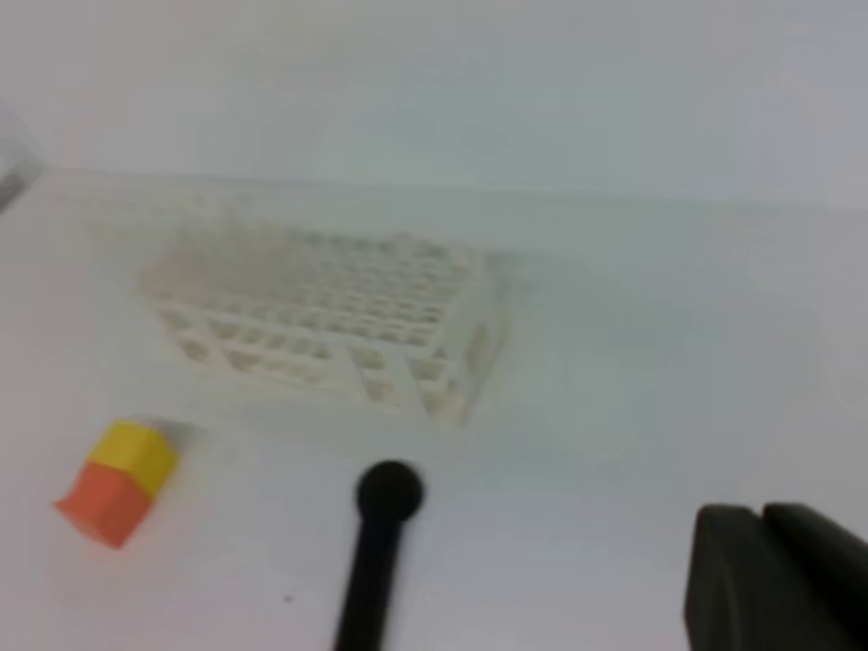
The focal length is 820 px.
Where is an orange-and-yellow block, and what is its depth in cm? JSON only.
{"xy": [125, 474], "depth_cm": 51.0}
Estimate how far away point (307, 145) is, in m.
0.722
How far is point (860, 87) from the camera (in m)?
0.524
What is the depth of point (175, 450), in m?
0.560
